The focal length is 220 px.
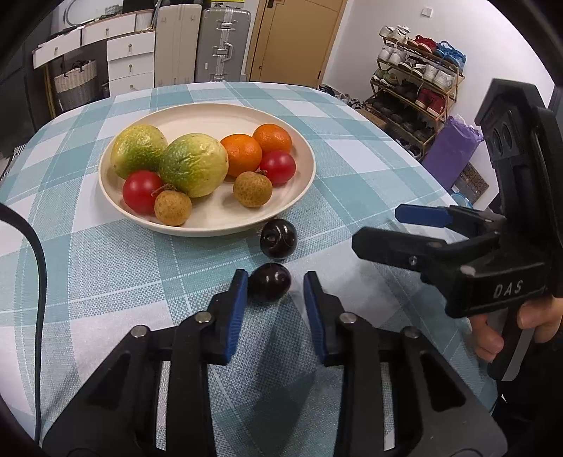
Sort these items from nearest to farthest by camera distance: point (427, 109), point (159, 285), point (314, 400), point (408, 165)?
point (314, 400), point (159, 285), point (408, 165), point (427, 109)

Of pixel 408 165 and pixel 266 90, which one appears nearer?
pixel 408 165

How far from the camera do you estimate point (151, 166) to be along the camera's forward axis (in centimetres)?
16.6

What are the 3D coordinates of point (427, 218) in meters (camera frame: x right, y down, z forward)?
(0.151, -0.003, 0.178)

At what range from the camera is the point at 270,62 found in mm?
2174

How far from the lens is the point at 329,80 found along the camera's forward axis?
8.404 ft

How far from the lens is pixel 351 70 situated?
2.13 meters

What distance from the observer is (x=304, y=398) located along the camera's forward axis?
106 millimetres

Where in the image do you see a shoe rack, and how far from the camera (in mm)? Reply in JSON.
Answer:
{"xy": [415, 91], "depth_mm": 1269}

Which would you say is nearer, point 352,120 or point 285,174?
point 285,174

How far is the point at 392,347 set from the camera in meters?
0.06

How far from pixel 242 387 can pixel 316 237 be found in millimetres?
142

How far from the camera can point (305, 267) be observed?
0.571 ft

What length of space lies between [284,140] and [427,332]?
0.821 feet

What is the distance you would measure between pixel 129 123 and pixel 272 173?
0.27m

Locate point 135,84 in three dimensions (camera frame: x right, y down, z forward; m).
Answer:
(-1.241, -1.206, 1.323)

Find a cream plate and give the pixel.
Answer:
[303, 183]

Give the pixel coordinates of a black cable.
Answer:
(39, 267)

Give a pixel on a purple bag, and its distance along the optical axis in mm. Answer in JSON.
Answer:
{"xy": [450, 148], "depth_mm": 1124}

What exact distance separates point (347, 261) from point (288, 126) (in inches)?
7.21

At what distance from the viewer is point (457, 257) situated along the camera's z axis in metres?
0.07
